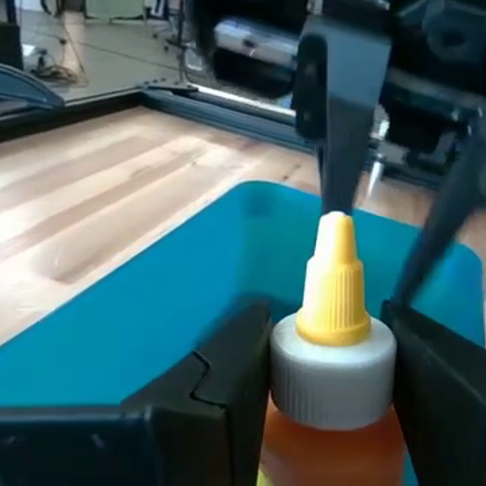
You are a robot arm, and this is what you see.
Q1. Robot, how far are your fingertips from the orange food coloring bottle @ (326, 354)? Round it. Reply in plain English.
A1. 2 cm.

